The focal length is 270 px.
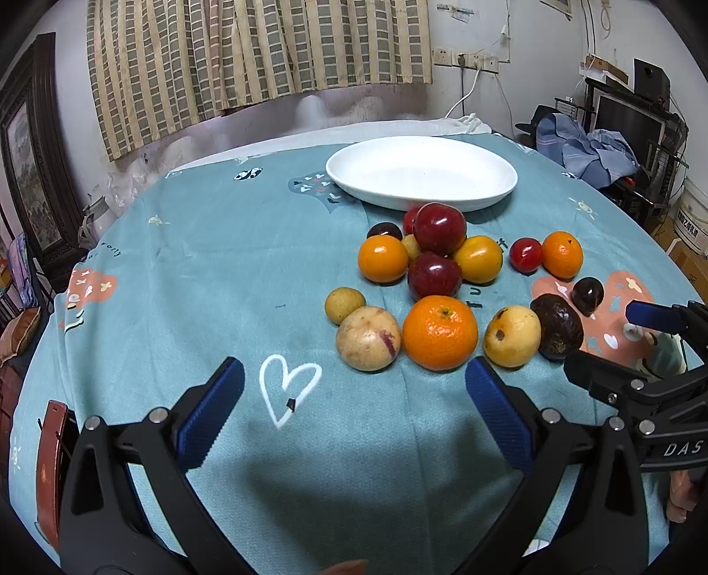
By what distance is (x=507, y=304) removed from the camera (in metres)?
0.182

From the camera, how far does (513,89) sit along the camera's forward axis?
2.985 feet

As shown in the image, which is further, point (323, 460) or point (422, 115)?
point (422, 115)

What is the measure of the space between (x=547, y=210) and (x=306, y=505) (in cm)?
36.5

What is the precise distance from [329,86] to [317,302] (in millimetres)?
967

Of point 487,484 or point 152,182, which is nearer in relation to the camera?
point 487,484

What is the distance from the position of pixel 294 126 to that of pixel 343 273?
1.023 m

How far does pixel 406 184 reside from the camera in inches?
13.21

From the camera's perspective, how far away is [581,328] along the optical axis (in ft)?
0.400

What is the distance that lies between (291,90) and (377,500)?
3.572 ft

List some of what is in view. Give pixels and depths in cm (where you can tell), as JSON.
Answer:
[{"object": "dark monitor", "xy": [629, 120]}, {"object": "table", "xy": [213, 266], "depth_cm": 25.1}, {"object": "checked beige-and-grey curtain", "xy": [248, 58], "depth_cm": 63.5}]

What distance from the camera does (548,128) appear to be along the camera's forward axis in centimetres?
77.6

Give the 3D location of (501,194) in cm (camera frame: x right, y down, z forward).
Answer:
(15.5, -9.0, 24.5)

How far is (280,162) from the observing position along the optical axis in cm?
44.7

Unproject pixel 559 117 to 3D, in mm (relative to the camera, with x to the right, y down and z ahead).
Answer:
(857, -678, 728)

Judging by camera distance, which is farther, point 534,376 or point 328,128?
point 328,128

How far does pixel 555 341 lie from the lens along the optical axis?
0.421 feet

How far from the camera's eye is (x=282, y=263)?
244mm
